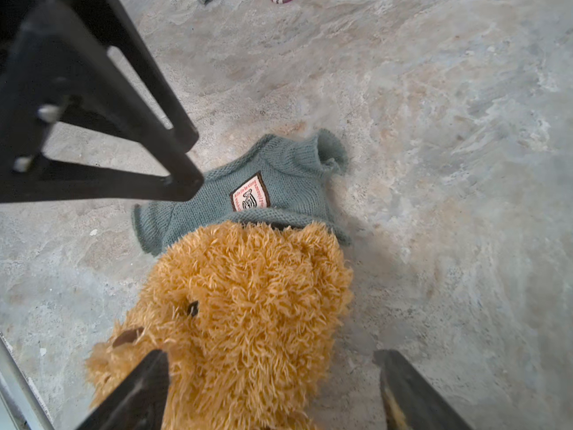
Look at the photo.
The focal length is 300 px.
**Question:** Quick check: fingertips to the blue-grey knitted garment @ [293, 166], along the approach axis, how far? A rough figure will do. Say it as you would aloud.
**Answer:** fifteen centimetres

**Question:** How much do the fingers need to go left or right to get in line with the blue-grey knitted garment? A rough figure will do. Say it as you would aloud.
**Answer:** right by two centimetres

